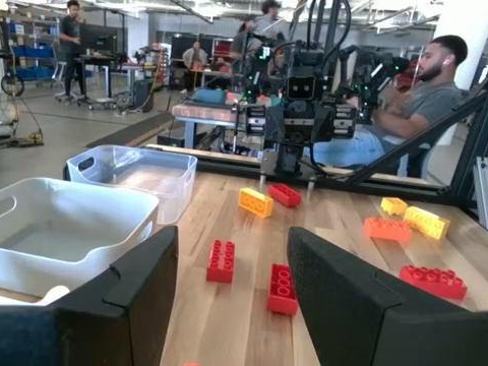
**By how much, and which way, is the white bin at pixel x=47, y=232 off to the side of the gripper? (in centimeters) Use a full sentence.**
Lining my fingers up with the white bin at pixel x=47, y=232 takes a sideways move of 23.9 centimeters to the left.

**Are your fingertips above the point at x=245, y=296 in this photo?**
Yes.

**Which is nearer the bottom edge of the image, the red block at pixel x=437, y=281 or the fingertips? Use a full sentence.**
The red block at pixel x=437, y=281 is closer to the bottom edge than the fingertips.

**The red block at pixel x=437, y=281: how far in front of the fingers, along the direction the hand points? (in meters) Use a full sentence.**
The fingertips would draw even with the red block at pixel x=437, y=281 after a forward move of 0.239 meters.

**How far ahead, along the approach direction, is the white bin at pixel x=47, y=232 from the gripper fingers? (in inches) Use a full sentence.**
The fingertips would draw even with the white bin at pixel x=47, y=232 after a forward move of 12.4 inches.

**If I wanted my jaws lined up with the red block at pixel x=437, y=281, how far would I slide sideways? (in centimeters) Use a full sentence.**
To line the gripper up with the red block at pixel x=437, y=281, it needs to move 26.8 centimeters to the right.

